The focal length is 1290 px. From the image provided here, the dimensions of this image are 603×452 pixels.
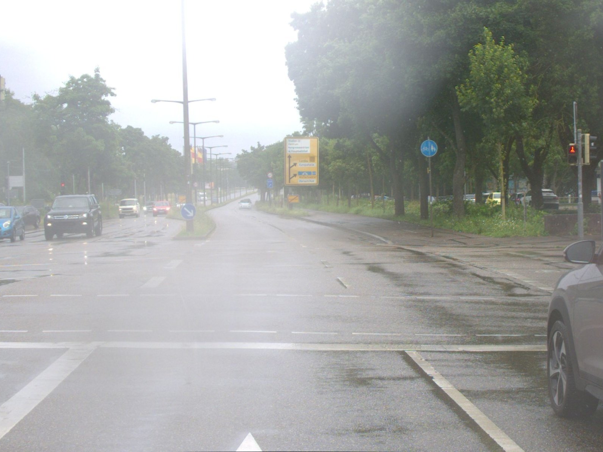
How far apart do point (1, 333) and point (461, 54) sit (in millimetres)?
39136

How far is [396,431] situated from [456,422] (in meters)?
0.66

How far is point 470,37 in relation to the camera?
169 ft

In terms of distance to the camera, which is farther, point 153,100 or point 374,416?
point 153,100

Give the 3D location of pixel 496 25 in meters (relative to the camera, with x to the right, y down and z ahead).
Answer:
(7.75, -7.94, 51.50)

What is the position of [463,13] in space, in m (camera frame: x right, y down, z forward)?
(6.46, -8.42, 51.61)

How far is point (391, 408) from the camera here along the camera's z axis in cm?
954

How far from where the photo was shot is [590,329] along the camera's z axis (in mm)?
8405

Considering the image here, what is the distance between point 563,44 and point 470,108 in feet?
17.0

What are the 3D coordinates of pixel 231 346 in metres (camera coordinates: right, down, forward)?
(-0.73, 1.25, 13.44)

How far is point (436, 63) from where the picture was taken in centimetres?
5249

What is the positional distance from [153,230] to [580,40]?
756 inches

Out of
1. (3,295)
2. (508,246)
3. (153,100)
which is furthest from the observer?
(153,100)

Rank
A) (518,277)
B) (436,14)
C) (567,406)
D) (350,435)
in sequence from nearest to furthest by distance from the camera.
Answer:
(350,435)
(567,406)
(518,277)
(436,14)

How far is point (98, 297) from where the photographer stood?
19.2 meters

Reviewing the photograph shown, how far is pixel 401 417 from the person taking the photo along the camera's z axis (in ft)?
29.8

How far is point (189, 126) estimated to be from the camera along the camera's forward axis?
1858 inches

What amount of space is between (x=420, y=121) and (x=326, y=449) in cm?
5734

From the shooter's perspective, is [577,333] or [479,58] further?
[479,58]

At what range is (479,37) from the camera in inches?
2019

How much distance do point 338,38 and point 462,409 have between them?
6359 centimetres

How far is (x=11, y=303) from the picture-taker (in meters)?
18.5
